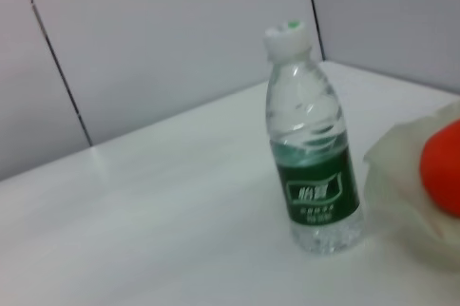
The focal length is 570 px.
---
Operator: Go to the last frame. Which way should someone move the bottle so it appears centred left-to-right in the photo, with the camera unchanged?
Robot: Left
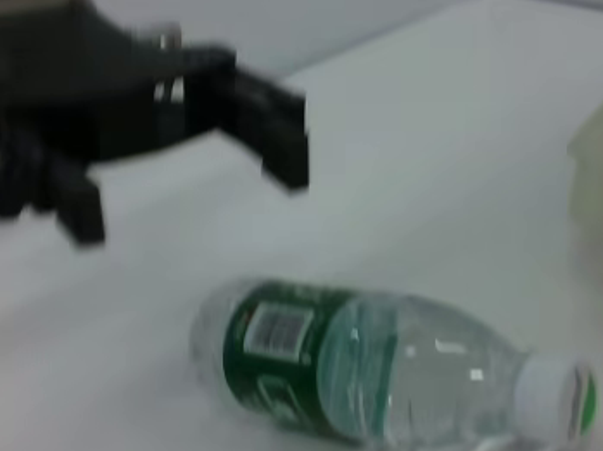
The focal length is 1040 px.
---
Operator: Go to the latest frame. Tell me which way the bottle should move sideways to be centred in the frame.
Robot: Left
